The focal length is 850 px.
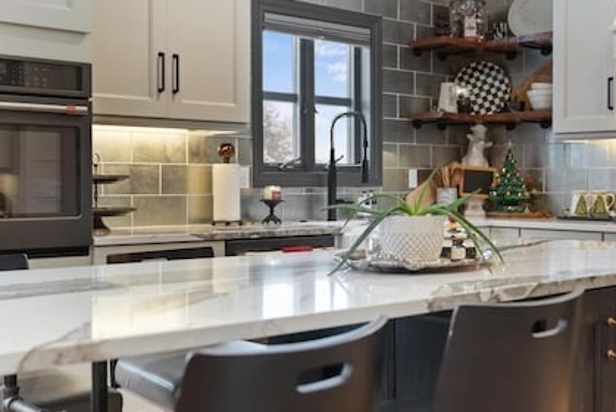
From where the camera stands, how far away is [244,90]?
405 centimetres

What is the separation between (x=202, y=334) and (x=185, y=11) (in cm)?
286

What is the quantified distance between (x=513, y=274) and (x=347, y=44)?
10.7 ft

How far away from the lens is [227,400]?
40.8 inches

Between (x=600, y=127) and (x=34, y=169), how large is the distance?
9.50 feet

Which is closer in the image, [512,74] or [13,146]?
[13,146]

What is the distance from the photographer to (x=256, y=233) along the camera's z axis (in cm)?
381

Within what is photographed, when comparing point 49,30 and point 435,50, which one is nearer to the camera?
point 49,30

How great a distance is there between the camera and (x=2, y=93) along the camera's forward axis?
313cm

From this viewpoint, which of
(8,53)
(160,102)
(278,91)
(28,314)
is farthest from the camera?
(278,91)

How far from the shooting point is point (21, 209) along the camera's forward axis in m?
3.19

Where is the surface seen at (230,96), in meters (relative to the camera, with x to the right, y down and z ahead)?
(-0.36, -0.51, 4.00)

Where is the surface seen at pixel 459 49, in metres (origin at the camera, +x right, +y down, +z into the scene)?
(0.93, -0.96, 5.19)

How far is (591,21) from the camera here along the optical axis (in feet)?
15.0

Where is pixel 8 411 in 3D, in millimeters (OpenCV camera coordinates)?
(-601, 412, 1742)

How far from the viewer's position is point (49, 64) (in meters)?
3.23

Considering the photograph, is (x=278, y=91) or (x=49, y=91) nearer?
(x=49, y=91)

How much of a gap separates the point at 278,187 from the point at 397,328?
243 centimetres

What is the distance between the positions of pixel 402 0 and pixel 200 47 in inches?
69.4

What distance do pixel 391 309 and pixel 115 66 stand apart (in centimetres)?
248

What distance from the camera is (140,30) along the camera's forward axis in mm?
3714

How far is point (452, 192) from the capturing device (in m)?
5.08

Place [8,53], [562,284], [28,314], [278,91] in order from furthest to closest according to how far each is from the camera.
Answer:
[278,91]
[8,53]
[562,284]
[28,314]
